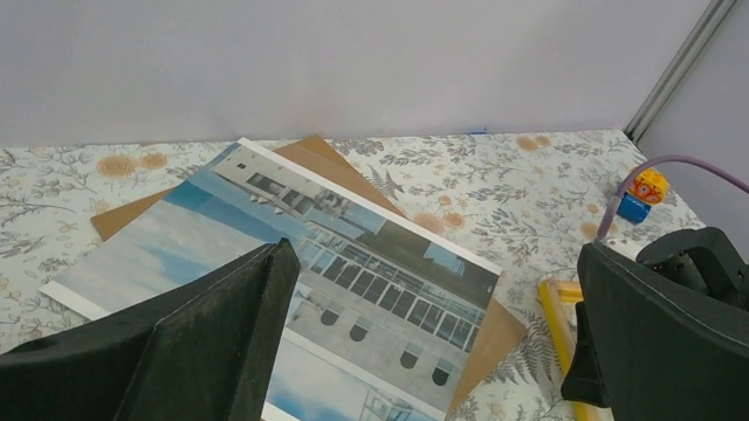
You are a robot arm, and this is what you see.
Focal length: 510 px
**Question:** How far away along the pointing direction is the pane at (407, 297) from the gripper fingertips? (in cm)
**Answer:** roughly 19.1 centimeters

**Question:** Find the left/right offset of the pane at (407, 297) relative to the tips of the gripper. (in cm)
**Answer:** 3.8 centimeters left

